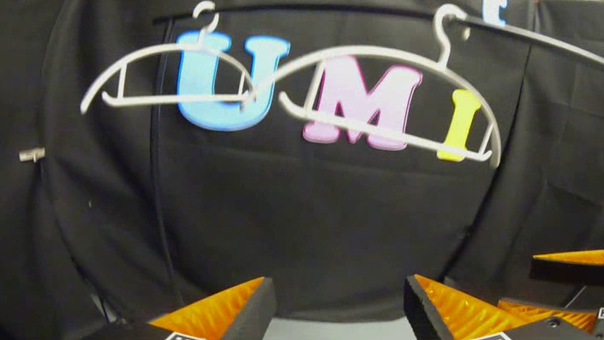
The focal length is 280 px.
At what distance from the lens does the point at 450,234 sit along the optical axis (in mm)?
948

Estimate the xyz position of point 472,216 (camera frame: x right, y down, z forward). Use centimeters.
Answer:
(68.3, 22.6, 94.3)

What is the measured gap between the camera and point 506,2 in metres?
0.64

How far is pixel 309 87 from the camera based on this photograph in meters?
0.75

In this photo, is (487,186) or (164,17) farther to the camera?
(487,186)

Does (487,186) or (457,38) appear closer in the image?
(457,38)

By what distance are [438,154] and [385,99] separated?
28.1 cm

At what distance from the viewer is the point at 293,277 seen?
0.92 m

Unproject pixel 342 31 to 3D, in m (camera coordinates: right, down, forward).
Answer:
(0.105, -0.454, 0.690)

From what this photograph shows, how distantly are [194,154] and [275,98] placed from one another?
0.971ft

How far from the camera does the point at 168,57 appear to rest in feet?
2.17

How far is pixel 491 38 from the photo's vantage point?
0.64 metres

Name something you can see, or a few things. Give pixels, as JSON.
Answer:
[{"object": "bare white hangers", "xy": [384, 92]}]

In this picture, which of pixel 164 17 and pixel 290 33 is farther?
pixel 290 33

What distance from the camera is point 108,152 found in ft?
2.35

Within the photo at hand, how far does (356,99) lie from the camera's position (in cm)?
77.5

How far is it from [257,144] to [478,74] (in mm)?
744

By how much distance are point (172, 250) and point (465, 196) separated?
3.588 feet
